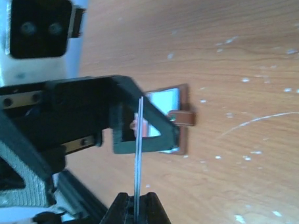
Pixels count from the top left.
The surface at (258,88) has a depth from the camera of 29.8 cm.
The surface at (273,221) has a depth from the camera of 27.0 cm.
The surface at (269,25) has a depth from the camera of 29.4 cm.
